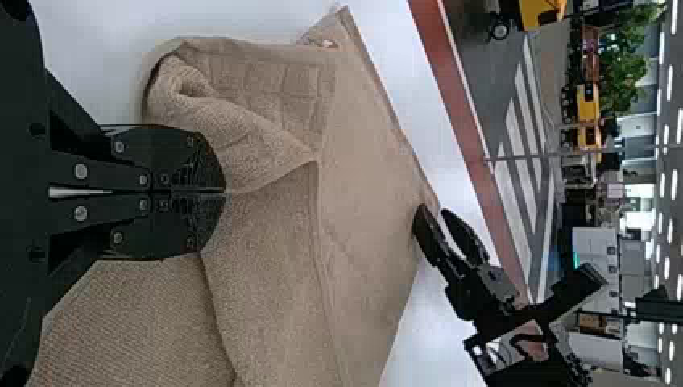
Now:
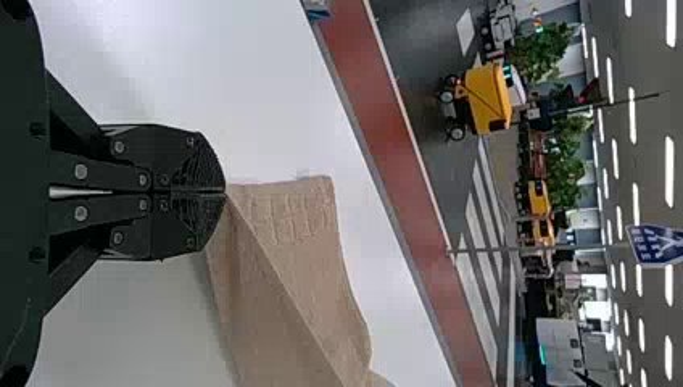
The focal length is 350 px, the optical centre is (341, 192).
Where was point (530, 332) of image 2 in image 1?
[566, 242]
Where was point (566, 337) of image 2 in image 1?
[603, 245]
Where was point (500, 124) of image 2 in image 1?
[551, 16]
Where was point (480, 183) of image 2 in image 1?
[523, 87]
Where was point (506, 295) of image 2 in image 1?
[544, 205]
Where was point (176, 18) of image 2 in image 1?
out of view
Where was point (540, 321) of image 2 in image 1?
[577, 231]
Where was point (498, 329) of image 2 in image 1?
[534, 239]
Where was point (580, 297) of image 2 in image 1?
[622, 207]
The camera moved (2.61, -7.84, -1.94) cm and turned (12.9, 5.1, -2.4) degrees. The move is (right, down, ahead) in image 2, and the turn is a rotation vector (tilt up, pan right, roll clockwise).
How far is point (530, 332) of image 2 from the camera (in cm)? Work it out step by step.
In image 1: (566, 242)
Lens distortion: small
Corrected for the turn = (566, 242) rotated by (-12.9, -5.1, 2.4) degrees = (532, 331)
Parallax in x = 532 - 530 = 2 px, too small to triangulate
Depth ≈ 714.1 cm
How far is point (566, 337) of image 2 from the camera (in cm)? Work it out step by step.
In image 1: (603, 245)
Lens distortion: small
Corrected for the turn = (603, 245) rotated by (-12.9, -5.1, 2.4) degrees = (568, 335)
Parallax in x = 568 - 566 = 2 px, too small to triangulate
Depth ≈ 685.8 cm
